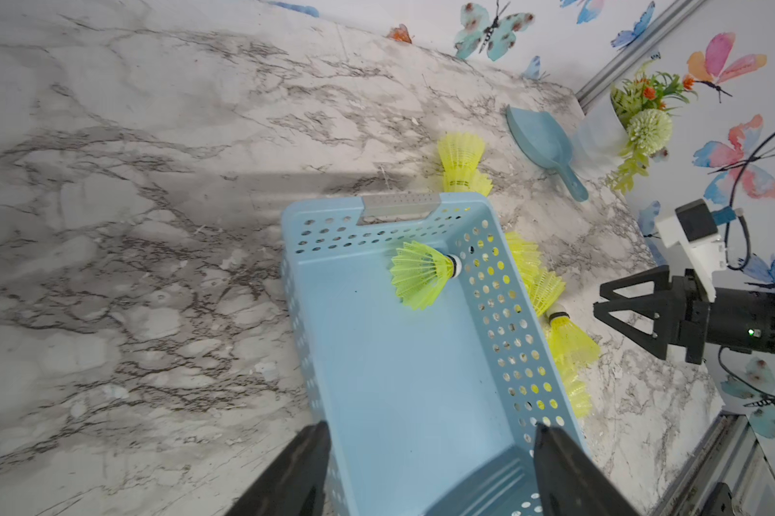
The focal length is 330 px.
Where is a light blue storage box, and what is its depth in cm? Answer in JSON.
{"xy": [433, 388], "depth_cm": 32.2}
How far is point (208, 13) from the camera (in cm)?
34.5
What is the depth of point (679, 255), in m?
0.32
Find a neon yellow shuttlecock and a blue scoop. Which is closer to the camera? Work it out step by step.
Neon yellow shuttlecock: at (423, 269), depth ≈ 33.4 cm
Blue scoop: at (543, 142), depth ≈ 59.4 cm
Depths: 33.4 < 59.4
Closer: neon yellow shuttlecock
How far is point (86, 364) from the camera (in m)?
0.21
